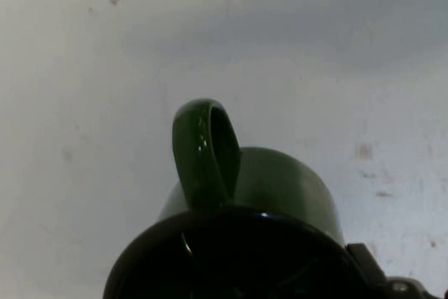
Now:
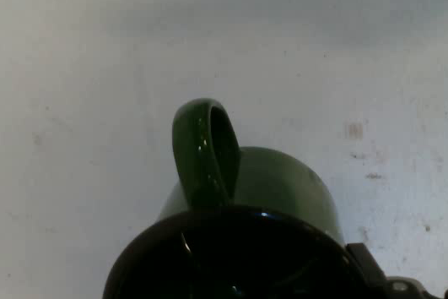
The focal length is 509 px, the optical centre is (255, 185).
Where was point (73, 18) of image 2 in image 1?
[103, 42]
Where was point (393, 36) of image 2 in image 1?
[402, 63]
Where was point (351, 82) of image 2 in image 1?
[362, 105]
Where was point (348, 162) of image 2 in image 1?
[359, 181]
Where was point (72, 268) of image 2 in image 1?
[100, 276]
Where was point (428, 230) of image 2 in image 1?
[433, 246]
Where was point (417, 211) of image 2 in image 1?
[423, 228]
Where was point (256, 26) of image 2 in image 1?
[274, 52]
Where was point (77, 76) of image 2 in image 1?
[106, 97]
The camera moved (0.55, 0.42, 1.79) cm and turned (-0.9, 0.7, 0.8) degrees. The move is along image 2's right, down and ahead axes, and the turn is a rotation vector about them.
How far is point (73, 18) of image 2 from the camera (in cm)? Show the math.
Same point in image 1: (103, 42)
Lens distortion: small
Without the rotation = (103, 42) rotated by (0.9, -0.7, -0.8) degrees = (93, 35)
Parallax in x = 93 − 73 = 20 px
Pixels from centre = 93 − 255 = -162 px
Depth = (focal length × move right − pixels from centre × move ahead) / parallax = (509 × 0.55 − (-162) × 1.79) / 20 = (279.95 − (-289.98)) / 20 = 569.93 / 20 = 28.5 cm
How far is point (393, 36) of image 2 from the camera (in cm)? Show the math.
Same point in image 1: (402, 63)
Lens distortion: small
Without the rotation = (402, 63) rotated by (0.9, -0.7, -0.8) degrees = (394, 53)
Parallax in y = 53 − 36 = 17 px
Pixels from centre = 53 − 185 = -132 px
Depth = (focal length × move down − pixels from centre × move ahead) / parallax = (509 × 0.42 − (-132) × 1.79) / 17 = (213.78 − (-236.28)) / 17 = 450.06 / 17 = 26.5 cm
